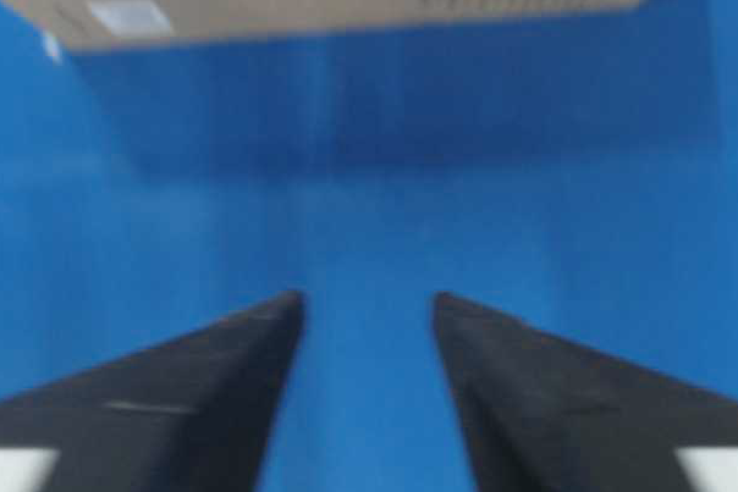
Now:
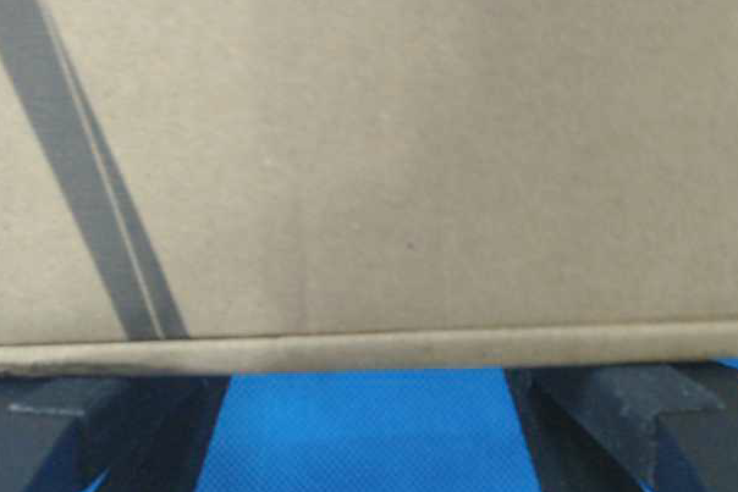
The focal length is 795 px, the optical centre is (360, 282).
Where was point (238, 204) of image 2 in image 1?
out of view
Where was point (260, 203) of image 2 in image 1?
out of view
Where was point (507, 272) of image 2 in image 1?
out of view
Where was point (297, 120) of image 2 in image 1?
out of view
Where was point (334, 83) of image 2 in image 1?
out of view
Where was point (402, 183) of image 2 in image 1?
out of view
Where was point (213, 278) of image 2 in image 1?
out of view
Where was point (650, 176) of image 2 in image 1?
out of view
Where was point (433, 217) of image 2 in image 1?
out of view
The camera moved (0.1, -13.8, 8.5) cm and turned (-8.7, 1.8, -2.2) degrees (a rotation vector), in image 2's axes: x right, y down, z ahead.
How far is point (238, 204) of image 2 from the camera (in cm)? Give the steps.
Match in image 1: out of view, so can't triangulate
Depth ≈ 9.1 cm
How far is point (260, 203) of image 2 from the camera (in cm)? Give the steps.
Match in image 1: out of view, so can't triangulate
Depth ≈ 9.1 cm
